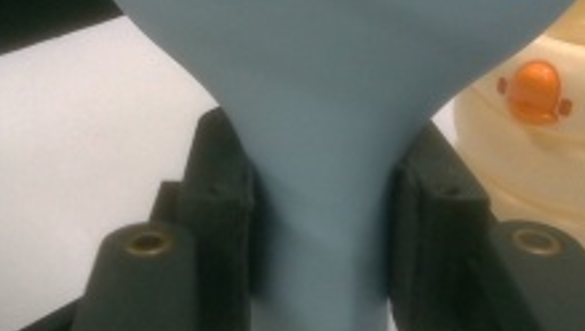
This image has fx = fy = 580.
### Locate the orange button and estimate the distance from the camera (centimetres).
x=535, y=89, 19.6 cm

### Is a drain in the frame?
no

